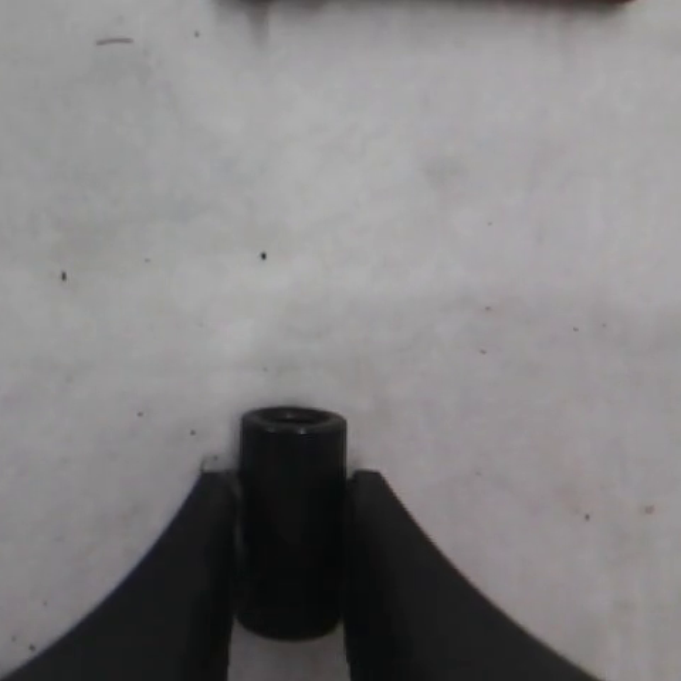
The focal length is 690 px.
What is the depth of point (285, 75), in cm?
11.7
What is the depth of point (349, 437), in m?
0.124
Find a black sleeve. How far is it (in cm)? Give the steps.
Pixel: (291, 518)
Edges: (287, 640), (293, 406)
Size in the image = √((293 - 287)² + (640 - 406)²) = 234 px
Actual size ≈ 3.6 cm
Depth = focal length · actual size / size in the image = 690 · 3.6 / 234 = 10.6 cm
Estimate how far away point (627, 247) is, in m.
0.127
